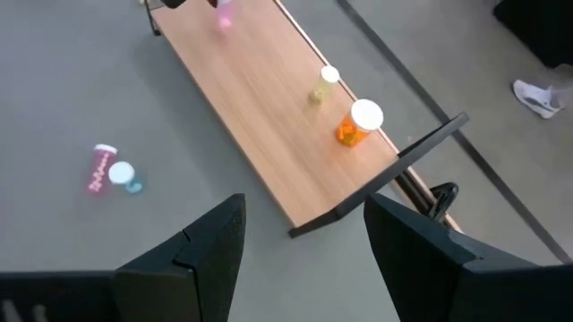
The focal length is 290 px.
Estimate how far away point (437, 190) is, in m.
0.469
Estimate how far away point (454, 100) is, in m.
1.669
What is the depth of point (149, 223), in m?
0.381
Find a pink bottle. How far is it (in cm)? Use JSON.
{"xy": [104, 151], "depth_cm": 38.6}
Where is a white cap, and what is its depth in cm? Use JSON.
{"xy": [367, 114], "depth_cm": 37.4}
